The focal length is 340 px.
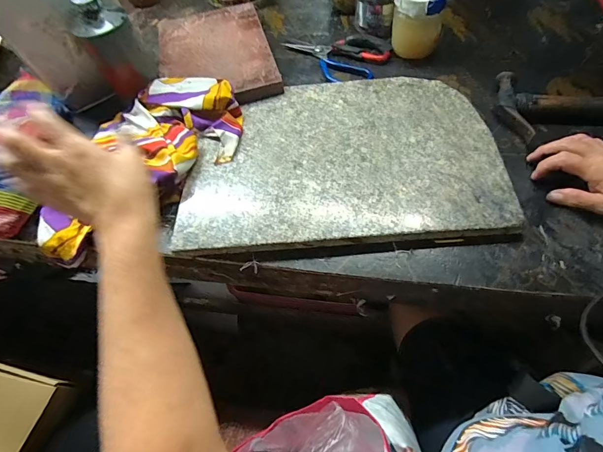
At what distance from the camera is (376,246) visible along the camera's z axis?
0.390m

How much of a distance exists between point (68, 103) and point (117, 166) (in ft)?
1.146

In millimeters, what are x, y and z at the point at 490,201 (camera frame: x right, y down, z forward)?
(220, -28, 379)

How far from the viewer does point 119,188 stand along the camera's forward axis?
1.054ft

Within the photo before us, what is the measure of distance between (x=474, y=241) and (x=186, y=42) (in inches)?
22.43

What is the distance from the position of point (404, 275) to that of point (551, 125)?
1.010 ft

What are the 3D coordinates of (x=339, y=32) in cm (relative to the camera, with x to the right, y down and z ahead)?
(7.2, -35.4, 61.9)

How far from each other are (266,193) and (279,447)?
0.311 metres

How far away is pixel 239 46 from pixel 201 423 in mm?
547

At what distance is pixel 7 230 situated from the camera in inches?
17.97

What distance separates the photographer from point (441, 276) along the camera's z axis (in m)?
0.364

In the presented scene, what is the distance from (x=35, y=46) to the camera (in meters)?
0.506

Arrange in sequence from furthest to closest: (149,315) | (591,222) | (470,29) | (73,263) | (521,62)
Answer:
(470,29)
(521,62)
(73,263)
(591,222)
(149,315)

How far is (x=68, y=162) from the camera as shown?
0.325 metres

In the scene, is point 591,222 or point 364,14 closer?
point 591,222

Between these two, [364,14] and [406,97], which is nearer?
[406,97]

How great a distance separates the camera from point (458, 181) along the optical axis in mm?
399

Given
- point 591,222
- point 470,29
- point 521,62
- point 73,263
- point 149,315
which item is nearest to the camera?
point 149,315

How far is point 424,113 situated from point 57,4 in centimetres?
51.5

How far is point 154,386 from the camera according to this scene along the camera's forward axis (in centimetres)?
26.1

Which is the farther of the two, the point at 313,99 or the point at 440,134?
the point at 313,99

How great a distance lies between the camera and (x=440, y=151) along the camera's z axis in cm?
42.6

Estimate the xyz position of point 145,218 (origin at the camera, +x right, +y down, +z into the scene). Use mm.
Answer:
(-138, -6, 319)
